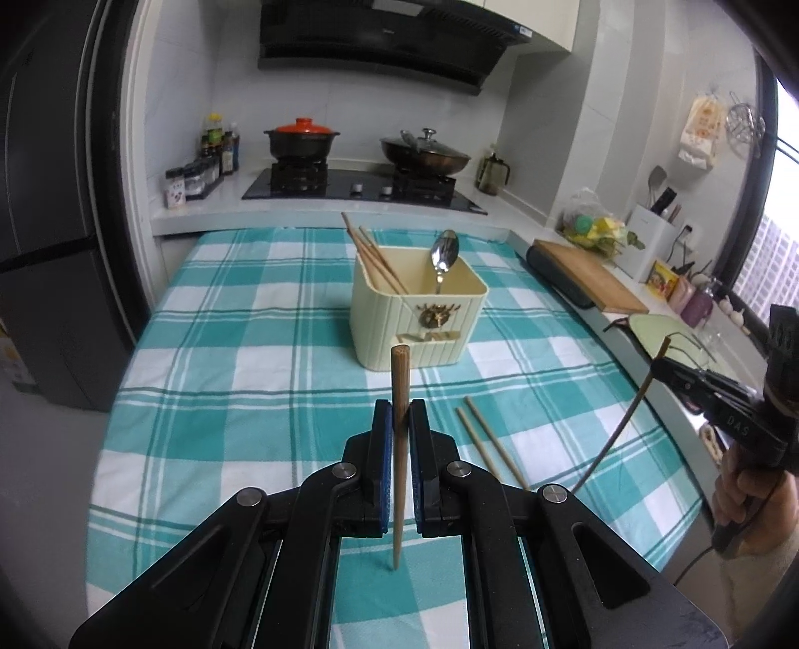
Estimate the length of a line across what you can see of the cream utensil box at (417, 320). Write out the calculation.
True size: about 17.4 cm
Endpoints: (414, 368), (423, 249)
Apparent size = sqrt((423 - 414)^2 + (368 - 249)^2) = 119 px
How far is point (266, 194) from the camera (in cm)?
72.2
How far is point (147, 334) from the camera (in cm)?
36.1
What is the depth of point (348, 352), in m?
0.422
